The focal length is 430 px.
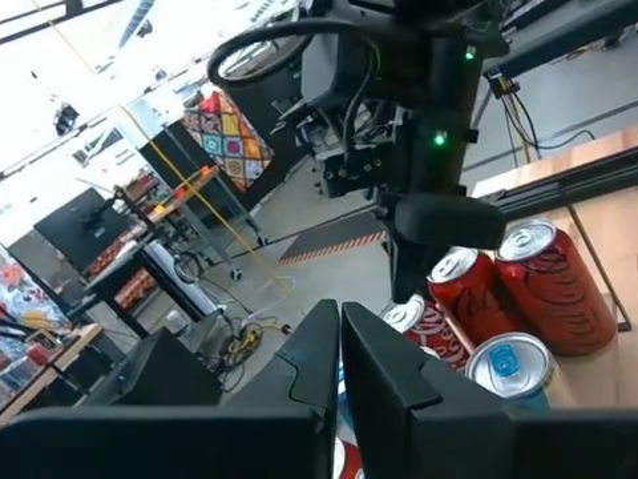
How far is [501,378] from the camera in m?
0.264

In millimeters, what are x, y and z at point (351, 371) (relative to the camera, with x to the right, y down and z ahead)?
(7, 27, 89)

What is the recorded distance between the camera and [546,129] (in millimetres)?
2836

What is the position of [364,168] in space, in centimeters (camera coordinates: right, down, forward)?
(3.3, -5.1, 31.4)

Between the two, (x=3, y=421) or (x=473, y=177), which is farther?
(x=473, y=177)

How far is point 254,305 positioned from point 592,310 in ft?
10.734

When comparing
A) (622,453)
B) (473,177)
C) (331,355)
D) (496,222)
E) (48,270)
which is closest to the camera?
(622,453)

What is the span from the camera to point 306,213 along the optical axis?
4614 mm

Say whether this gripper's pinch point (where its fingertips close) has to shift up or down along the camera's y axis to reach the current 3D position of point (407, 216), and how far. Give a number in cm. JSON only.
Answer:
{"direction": "up", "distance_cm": 3.4}

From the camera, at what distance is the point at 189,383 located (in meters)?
2.483

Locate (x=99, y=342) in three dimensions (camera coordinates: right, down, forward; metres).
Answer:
(-1.414, 0.661, 2.686)

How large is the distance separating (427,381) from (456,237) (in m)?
0.210

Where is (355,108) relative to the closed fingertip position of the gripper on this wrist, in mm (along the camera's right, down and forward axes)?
(19, -108, 181)

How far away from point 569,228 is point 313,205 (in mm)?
4082

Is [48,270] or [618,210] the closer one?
[618,210]

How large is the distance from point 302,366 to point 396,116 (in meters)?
0.282

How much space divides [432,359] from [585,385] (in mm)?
380

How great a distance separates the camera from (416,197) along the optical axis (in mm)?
272

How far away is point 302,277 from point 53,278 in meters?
2.013

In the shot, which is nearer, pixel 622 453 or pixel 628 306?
pixel 622 453

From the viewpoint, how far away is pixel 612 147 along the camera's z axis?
2.262ft

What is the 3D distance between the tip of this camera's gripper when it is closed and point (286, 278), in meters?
3.465

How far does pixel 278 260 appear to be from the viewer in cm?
404.4

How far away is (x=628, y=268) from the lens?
0.503 metres

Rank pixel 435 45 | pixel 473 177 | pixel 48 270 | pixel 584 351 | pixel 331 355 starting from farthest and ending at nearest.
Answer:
pixel 48 270
pixel 473 177
pixel 584 351
pixel 435 45
pixel 331 355

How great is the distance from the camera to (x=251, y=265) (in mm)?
4357

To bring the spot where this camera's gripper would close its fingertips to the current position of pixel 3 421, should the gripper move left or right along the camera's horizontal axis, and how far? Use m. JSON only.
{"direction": "left", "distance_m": 1.611}
